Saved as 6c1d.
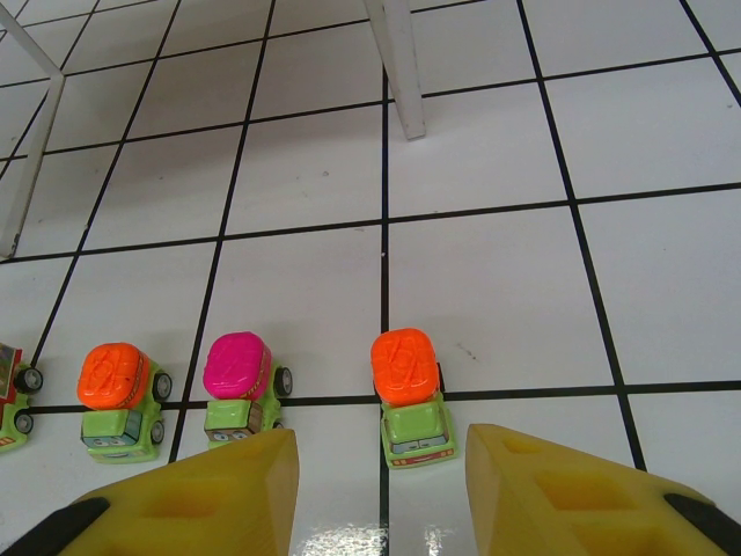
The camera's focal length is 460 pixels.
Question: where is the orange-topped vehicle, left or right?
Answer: left

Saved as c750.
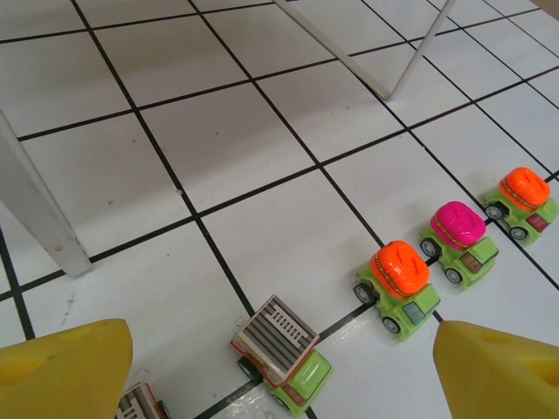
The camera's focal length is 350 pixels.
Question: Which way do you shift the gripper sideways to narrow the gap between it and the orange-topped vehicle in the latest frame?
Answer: right

